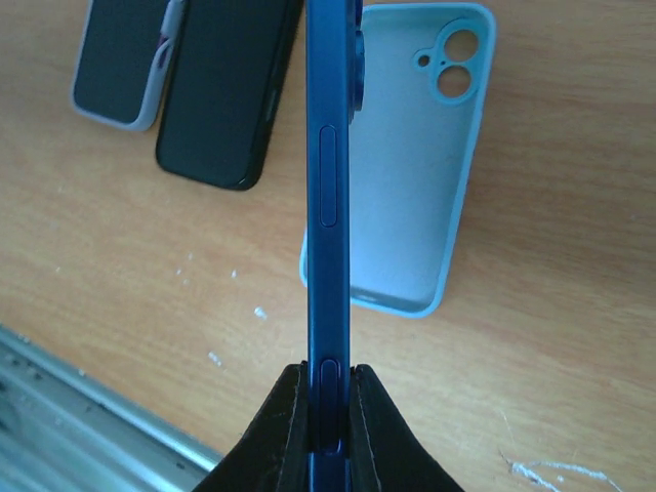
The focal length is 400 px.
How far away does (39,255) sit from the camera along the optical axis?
0.314 m

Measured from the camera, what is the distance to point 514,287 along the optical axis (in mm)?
188

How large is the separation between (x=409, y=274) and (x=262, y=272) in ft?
0.284

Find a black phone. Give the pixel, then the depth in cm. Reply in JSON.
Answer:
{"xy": [231, 91], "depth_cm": 23.3}

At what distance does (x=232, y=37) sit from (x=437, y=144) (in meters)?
0.134

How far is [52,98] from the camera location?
1.004 ft

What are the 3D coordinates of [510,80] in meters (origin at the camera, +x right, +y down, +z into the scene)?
(0.087, -0.077, 0.188)

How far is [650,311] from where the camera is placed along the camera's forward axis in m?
0.169

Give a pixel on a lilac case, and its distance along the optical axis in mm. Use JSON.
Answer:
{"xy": [123, 62], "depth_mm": 263}

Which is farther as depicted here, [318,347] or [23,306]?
[23,306]

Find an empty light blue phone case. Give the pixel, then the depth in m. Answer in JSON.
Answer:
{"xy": [416, 154], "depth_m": 0.203}

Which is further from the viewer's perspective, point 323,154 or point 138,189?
point 138,189

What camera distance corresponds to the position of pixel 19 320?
324 mm

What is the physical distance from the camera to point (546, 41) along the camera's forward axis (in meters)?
0.183

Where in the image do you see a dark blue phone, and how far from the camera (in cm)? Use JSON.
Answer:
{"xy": [330, 185], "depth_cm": 7.1}

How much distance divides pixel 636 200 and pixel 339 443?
0.561 feet

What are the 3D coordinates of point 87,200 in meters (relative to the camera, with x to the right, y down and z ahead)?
(-0.174, -0.031, 0.293)

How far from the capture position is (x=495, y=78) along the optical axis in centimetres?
19.1

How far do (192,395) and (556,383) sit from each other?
20.9 cm

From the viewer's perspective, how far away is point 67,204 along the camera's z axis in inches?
11.88

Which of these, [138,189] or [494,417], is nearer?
[494,417]
